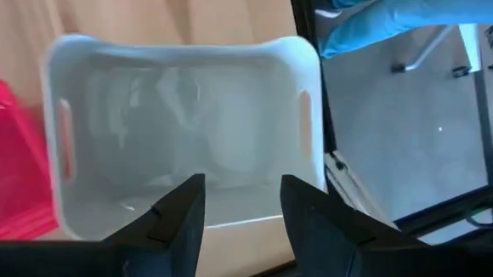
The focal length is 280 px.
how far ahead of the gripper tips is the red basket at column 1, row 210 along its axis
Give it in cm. 10.4 cm
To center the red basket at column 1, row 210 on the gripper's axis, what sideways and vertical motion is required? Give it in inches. 8.0 in to the left and 3.3 in down
